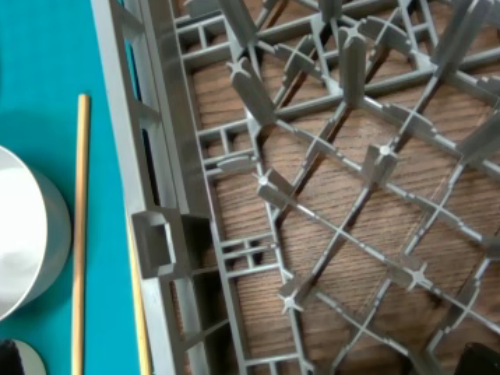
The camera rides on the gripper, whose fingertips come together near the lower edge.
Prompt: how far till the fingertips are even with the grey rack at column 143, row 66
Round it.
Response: 0.19 m

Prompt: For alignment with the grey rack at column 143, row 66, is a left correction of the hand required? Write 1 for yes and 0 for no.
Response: 1

